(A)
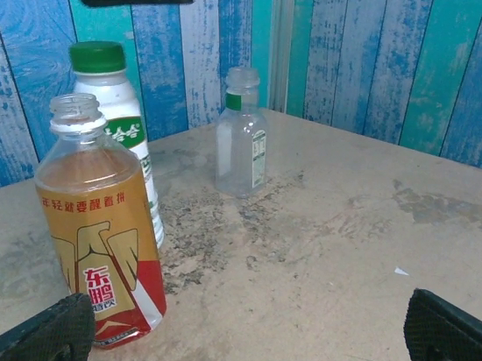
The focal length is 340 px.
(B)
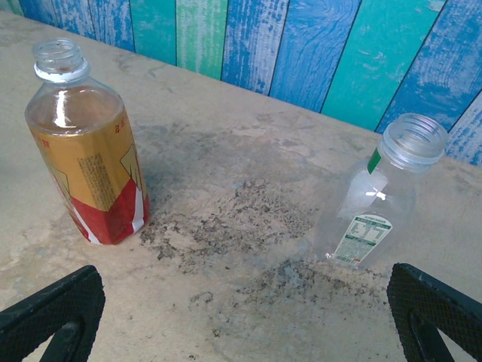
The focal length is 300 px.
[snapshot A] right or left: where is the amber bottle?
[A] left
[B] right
A
